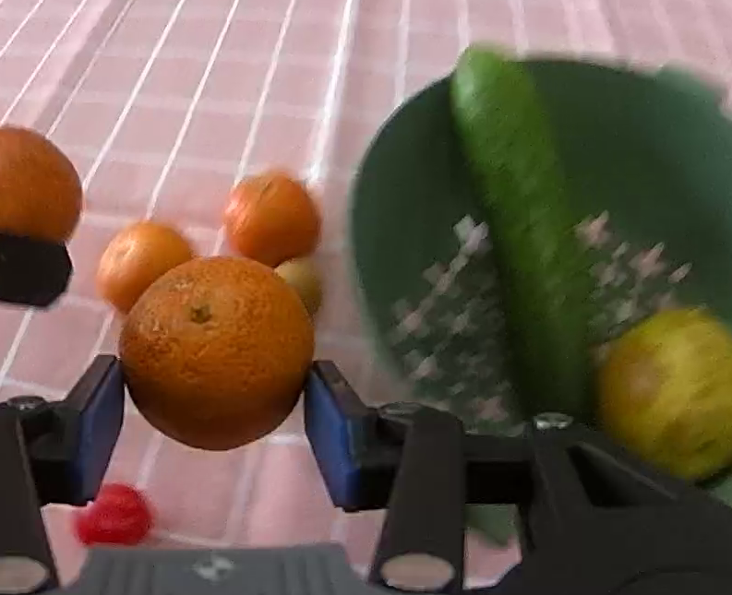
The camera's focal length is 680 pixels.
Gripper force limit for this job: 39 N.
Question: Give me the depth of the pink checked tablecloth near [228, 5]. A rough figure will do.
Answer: 43 centimetres

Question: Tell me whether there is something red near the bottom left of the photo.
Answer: Yes, there is.

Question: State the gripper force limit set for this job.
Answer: The gripper force limit is 39 N.

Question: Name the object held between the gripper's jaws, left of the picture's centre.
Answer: It is an orange.

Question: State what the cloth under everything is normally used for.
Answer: Covering a table.

